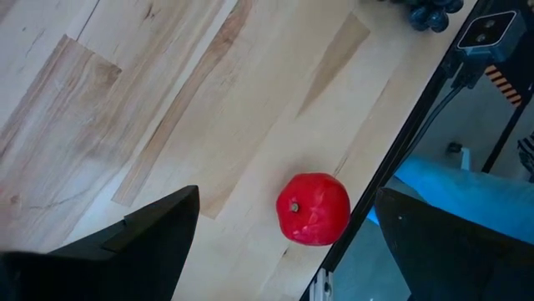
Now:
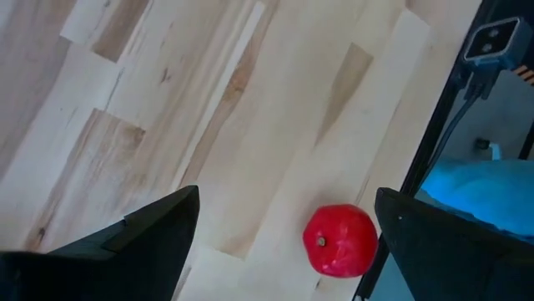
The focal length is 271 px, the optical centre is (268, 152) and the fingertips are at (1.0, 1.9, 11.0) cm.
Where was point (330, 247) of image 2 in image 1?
[303, 213]
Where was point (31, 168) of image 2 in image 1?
out of view
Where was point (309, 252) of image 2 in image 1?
[281, 217]
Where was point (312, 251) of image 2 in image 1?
[284, 216]
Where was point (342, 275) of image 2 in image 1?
[311, 242]
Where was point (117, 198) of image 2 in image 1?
[82, 140]
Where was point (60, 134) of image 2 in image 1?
[21, 57]
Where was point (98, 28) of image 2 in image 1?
out of view
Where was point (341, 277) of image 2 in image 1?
[310, 244]
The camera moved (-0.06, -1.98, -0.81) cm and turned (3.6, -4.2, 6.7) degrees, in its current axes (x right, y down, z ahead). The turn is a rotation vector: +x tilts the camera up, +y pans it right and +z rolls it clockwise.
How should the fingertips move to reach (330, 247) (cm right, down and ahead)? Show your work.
In image 1: (303, 213)
Lens distortion: small
With the camera's turn undone = (303, 213) rotated by (-3.6, 4.2, -6.7) degrees = (332, 226)
Parallax in y = 226 − 247 = -21 px
Pixels from centre = 226 − 152 = 74 px
Depth = (focal length × move down − pixels from centre × move ahead) ÷ parallax = (271 × (-1.98) − 74 × (-0.81)) ÷ (-21) = (-536.58 − (-59.94)) ÷ (-21) = -476.64 ÷ (-21) = 22.7 cm
Right of the camera = (x − centre x) × depth ÷ focal length = (330 − 268) × 22.7 ÷ 271 = 5.2 cm
Down from the camera = (y − centre y) × depth ÷ focal length = (247 − 152) × 22.7 ÷ 271 = 8.0 cm
From the fingertips = (right, down, depth) − fingertips = (5.2, 8.0, 22.7) − (1.0, 1.9, 11.0) = (4.2, 6.1, 11.7) cm
Is that point where the fingertips would close? no
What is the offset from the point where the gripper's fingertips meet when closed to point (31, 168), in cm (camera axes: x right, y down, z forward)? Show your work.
In image 1: out of view, so can't triangulate
Depth by eye ≈ 21.1 cm
Right of the camera ≈ -18.8 cm
Down from the camera ≈ 1.2 cm
From the fingertips = (right, down, depth) − fingertips = (-18.8, 1.2, 21.1) − (1.0, 1.9, 11.0) = (-19.8, -0.7, 10.1) cm
Is that point where the fingertips would close? no
